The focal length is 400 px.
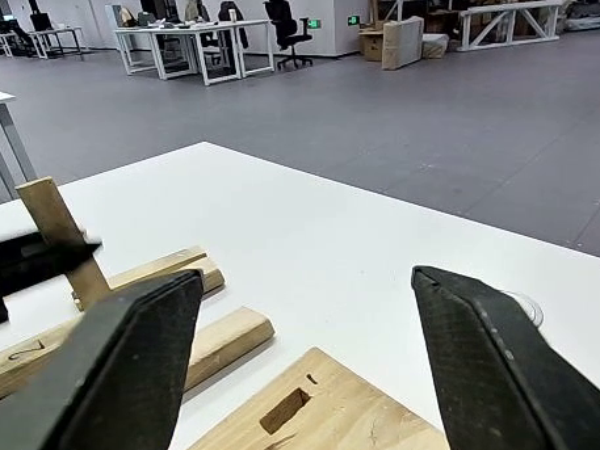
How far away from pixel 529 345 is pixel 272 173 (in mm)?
633

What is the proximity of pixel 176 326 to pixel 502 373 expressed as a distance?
6.2cm

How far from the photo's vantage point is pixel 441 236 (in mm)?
449

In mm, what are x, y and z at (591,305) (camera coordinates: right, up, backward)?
(244, -67, -331)

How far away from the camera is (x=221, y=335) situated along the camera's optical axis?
31.0cm

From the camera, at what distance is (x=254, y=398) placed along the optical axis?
250 mm

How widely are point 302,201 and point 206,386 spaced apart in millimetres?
328

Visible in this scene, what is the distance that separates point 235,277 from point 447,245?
0.755ft

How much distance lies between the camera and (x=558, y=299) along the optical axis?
0.340 meters

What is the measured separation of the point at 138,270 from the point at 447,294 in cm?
40.8

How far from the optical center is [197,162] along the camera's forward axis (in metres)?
0.775

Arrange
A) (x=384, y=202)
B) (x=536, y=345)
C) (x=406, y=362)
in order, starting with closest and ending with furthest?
(x=536, y=345)
(x=406, y=362)
(x=384, y=202)

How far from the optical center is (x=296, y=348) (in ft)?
1.050

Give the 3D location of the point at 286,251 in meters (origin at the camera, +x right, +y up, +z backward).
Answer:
(-0.015, -0.031, -0.457)

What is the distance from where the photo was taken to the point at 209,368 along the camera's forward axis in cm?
29.8

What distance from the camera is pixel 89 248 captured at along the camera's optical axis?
0.980ft

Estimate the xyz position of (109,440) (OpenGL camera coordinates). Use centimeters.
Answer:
(-3.1, -3.5, -6.2)

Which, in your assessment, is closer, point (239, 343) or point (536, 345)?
point (536, 345)

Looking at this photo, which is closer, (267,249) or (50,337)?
(50,337)

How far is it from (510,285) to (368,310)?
133mm

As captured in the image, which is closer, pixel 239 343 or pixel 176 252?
pixel 239 343

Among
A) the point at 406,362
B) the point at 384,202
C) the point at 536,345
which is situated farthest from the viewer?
the point at 384,202

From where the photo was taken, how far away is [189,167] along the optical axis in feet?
2.460
